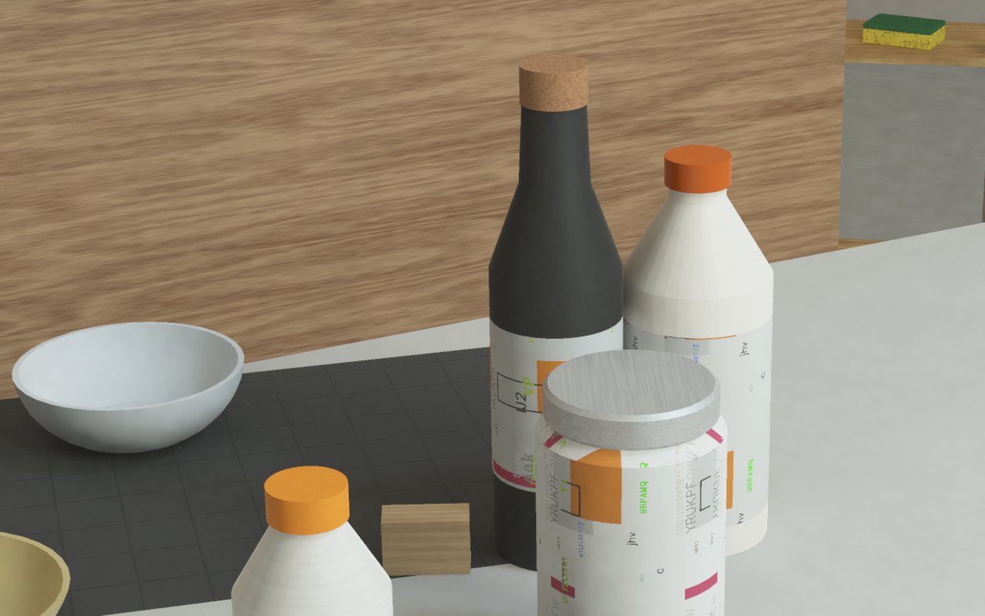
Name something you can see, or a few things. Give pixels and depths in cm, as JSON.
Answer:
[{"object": "bowl", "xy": [129, 381], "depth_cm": 128.4}, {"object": "jar", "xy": [631, 487], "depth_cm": 93.0}]

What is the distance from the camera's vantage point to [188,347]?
1.284 m

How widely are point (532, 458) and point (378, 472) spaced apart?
14.4 cm

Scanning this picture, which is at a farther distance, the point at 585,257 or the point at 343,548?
the point at 585,257

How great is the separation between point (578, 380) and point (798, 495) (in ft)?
0.807

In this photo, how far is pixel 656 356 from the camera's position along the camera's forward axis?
97.9 cm

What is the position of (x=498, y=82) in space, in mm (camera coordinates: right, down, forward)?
(4, -165, 1751)

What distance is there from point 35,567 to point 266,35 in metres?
0.672

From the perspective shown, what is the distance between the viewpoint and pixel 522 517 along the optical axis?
109.0 centimetres

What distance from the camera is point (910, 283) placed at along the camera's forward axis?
1.432m

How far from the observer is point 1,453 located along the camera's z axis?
48.34 inches

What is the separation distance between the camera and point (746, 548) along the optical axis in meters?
1.112

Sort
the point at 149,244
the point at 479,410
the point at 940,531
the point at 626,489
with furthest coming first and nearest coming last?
1. the point at 149,244
2. the point at 479,410
3. the point at 940,531
4. the point at 626,489

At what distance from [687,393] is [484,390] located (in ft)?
1.181

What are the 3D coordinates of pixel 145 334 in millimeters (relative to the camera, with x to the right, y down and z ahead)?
(-186, 14, 1289)

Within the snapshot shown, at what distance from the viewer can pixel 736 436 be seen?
3.564 ft

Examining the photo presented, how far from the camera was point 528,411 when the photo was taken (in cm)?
106.8

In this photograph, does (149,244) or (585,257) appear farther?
(149,244)
